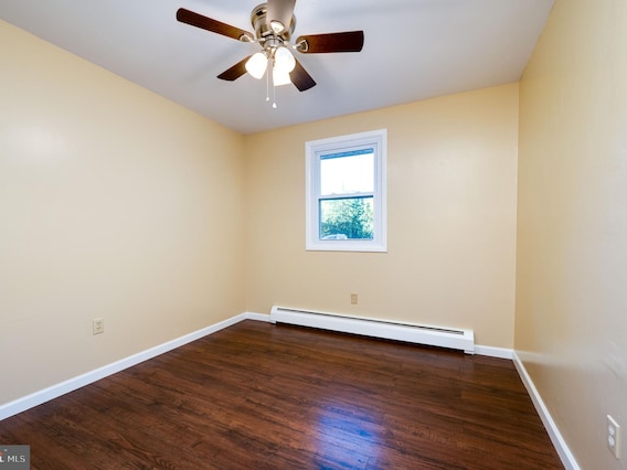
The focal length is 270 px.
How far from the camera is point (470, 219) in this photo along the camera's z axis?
2637mm

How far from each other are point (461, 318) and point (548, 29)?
7.61 ft

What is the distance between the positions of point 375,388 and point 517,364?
1.31 m

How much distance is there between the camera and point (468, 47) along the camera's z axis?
1.98m

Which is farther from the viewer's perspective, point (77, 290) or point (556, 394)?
point (77, 290)

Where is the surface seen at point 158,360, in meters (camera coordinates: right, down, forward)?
(-1.45, 1.17, 2.47)

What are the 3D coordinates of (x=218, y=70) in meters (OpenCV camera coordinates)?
(-0.79, -1.36, 2.20)

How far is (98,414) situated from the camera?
1701 millimetres

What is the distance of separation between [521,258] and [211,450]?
262 cm

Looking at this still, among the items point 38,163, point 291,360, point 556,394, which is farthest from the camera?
point 291,360

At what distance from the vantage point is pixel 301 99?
272 centimetres

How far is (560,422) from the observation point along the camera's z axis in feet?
4.82

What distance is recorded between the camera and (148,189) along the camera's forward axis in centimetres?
250

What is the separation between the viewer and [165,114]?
2640mm

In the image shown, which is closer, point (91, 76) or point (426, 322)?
point (91, 76)

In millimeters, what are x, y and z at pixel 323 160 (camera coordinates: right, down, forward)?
(126, -940, 3407)

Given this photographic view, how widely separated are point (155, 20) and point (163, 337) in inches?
103

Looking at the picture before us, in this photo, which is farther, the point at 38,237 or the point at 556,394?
the point at 38,237

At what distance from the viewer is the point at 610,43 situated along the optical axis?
1.07 metres

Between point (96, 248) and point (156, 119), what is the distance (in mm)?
1321

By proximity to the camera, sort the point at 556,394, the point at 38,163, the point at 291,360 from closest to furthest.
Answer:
the point at 556,394 → the point at 38,163 → the point at 291,360

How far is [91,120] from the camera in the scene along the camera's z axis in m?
2.07

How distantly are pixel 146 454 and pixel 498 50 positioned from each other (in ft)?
11.2
